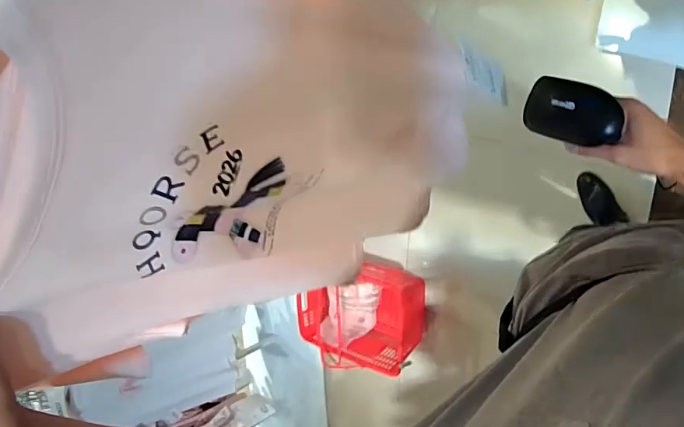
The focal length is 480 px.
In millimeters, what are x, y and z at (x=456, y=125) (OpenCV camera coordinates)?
(132, -106, 554)

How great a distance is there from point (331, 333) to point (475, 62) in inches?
63.99

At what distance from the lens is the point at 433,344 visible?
185.7 centimetres

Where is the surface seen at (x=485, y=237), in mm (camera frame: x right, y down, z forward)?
(498, 85, 1616)

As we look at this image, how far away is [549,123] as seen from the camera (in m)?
0.429

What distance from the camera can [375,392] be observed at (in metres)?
2.163

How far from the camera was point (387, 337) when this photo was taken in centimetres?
187.2

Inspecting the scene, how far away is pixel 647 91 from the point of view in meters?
1.175

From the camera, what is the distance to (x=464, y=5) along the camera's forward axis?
158.6 cm

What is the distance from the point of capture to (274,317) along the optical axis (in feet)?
8.454

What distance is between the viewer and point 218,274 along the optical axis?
41.4 centimetres

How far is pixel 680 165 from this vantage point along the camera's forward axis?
0.361m

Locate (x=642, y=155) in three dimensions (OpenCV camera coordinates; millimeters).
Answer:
(280, -62, 387)
